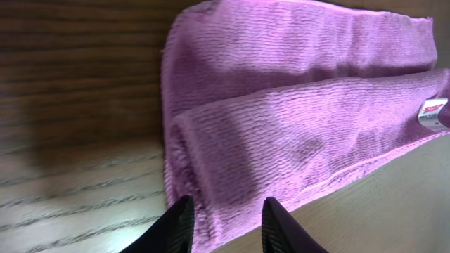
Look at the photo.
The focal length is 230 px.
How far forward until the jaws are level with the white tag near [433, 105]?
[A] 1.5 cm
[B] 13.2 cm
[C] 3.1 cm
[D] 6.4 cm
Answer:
B
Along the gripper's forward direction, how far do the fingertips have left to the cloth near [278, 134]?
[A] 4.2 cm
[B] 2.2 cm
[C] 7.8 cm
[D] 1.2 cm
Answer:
A
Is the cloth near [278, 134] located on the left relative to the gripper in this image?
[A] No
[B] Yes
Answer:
A
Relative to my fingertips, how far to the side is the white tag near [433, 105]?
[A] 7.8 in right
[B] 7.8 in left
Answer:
A
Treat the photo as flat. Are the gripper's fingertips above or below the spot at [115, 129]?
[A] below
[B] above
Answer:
A
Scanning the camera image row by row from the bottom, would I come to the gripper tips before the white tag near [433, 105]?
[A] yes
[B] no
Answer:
A
